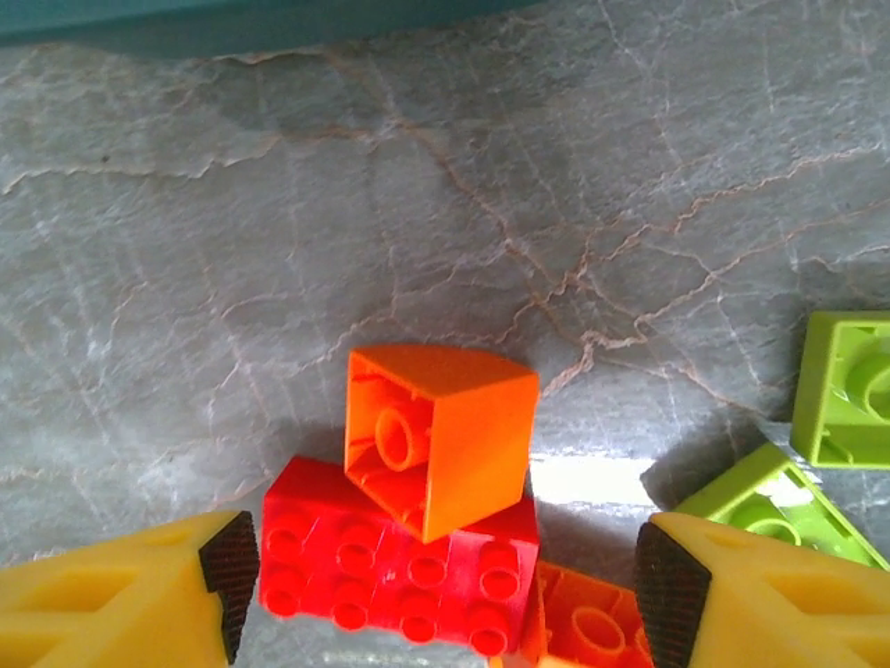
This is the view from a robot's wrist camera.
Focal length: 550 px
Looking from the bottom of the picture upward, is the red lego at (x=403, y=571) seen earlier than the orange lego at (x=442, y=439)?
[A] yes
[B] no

A

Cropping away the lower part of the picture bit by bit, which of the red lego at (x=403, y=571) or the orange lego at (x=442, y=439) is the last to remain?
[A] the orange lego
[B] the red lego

A

